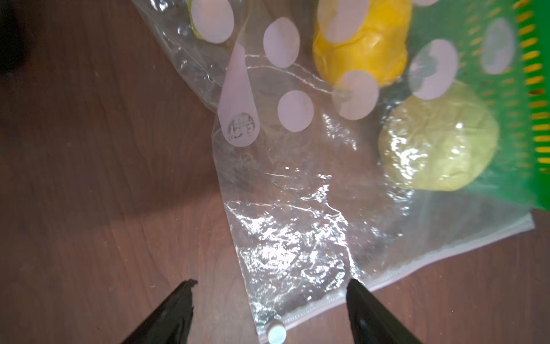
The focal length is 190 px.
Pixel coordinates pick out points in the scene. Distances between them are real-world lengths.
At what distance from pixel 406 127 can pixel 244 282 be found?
16.4 centimetres

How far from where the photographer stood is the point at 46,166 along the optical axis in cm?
12.4

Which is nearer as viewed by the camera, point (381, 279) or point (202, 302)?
point (202, 302)

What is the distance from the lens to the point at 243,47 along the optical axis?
150mm

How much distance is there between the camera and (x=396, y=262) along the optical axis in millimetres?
198

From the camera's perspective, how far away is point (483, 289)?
0.773 feet

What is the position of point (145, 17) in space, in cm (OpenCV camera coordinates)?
(-8.8, -10.4, 13.5)

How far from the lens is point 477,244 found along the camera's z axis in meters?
0.23

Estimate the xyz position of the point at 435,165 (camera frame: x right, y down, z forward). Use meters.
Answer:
(0.112, -0.007, 0.131)

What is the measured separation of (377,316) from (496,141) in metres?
0.14

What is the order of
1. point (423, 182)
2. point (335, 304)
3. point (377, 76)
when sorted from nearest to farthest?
point (377, 76) → point (423, 182) → point (335, 304)

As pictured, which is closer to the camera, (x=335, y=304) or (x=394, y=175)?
(x=394, y=175)

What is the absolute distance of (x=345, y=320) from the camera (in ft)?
0.61

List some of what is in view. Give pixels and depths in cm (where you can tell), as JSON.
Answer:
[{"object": "white slider", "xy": [277, 334]}, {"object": "zip-top bag", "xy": [291, 208], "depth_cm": 16.6}, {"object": "pale pear", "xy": [438, 143], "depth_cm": 12.7}]

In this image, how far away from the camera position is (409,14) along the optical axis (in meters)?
0.11

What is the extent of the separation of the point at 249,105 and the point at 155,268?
0.14m

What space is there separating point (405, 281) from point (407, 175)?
126mm

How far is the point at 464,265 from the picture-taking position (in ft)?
0.74
